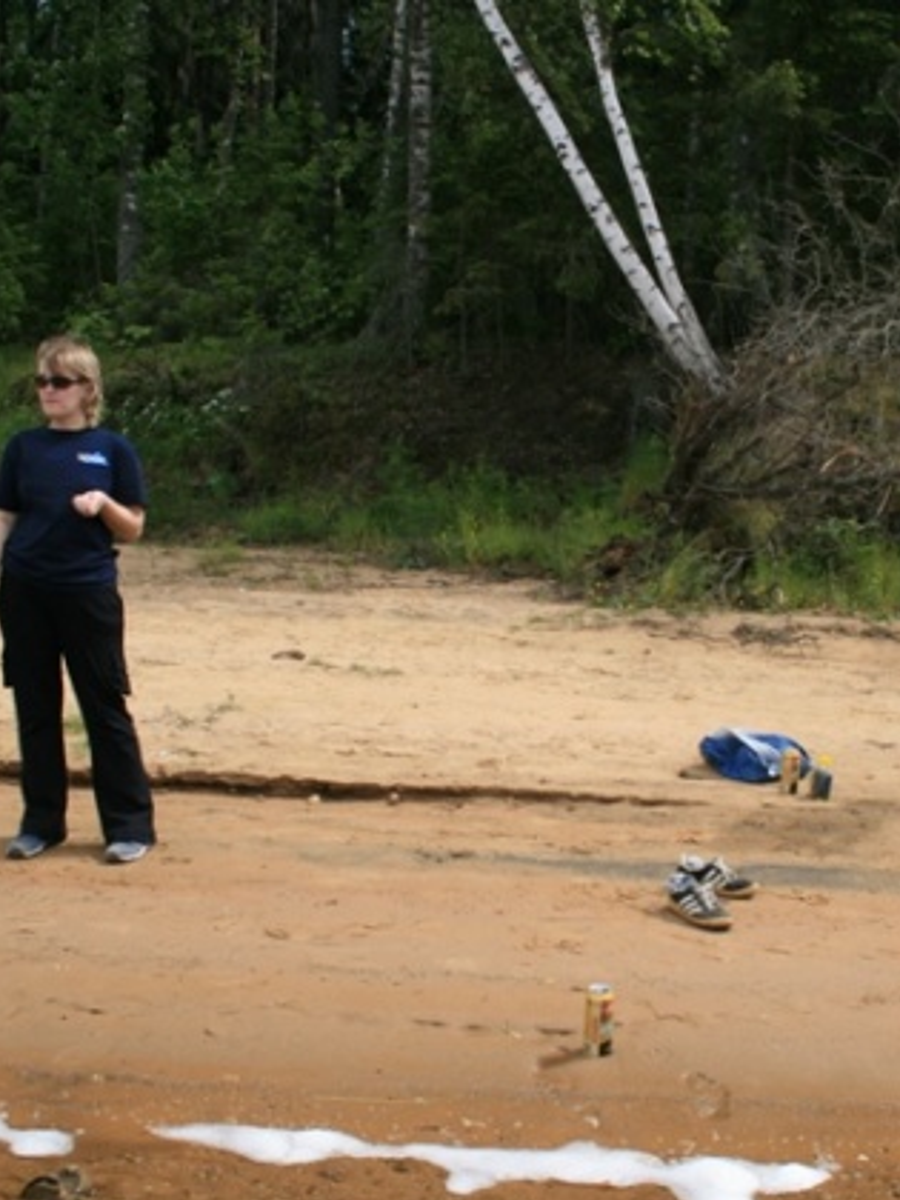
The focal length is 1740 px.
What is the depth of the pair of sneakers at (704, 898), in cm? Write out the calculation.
Edge pixels: (667, 878), (732, 924)
True span ≈ 26.6 cm
Span in the image = √((732 − 667)² + (924 − 878)²) = 80 px
Depth = focal length × true span ÷ span in the image = 1740 × 26.6 ÷ 80 = 578.5 cm
